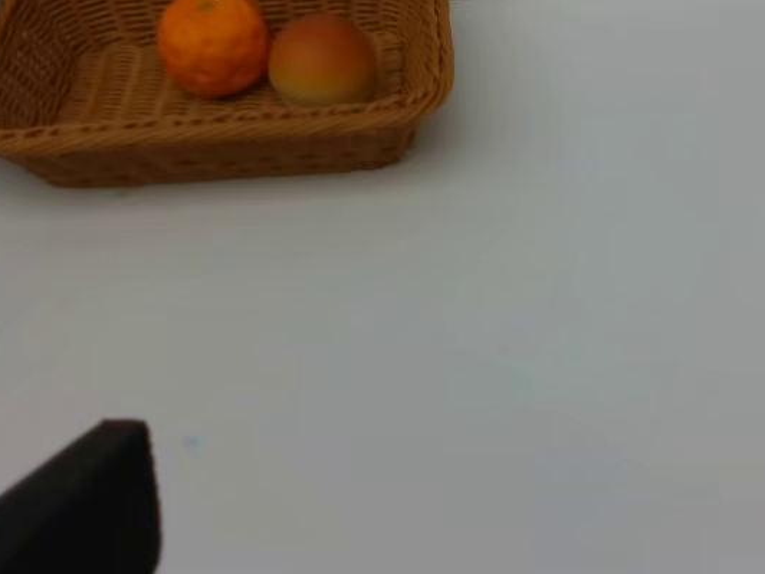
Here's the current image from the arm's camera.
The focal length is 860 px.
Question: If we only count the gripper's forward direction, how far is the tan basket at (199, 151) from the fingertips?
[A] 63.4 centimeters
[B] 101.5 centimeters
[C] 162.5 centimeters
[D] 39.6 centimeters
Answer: D

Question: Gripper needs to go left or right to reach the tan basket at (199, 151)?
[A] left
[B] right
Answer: A

